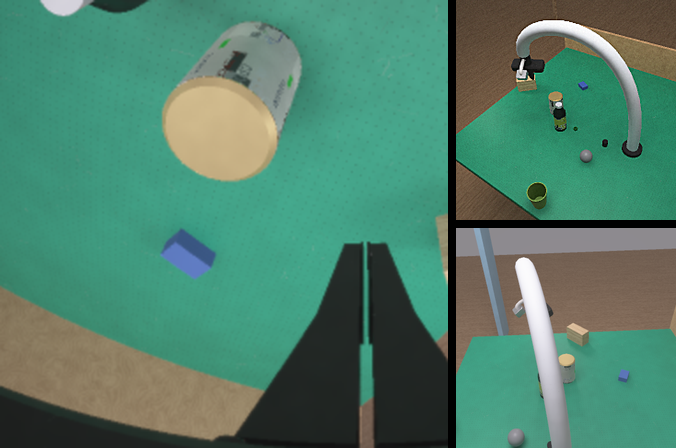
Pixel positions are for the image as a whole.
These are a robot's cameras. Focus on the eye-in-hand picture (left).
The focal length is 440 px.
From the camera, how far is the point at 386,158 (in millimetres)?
359

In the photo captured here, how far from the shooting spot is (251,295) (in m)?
0.551

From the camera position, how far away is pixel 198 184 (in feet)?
1.450

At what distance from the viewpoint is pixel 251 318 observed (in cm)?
58.9

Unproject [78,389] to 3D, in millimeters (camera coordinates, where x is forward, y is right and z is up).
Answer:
(690, -257, -278)

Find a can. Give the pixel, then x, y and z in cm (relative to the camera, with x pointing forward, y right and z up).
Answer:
[233,103], at (23.9, 0.4, 6.7)

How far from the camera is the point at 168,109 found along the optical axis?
25.6 centimetres

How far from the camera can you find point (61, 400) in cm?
66.7

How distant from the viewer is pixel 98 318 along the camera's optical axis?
0.719 m

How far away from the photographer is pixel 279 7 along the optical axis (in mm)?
296

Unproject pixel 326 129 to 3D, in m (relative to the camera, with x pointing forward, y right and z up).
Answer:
(0.357, 0.087, 0.080)
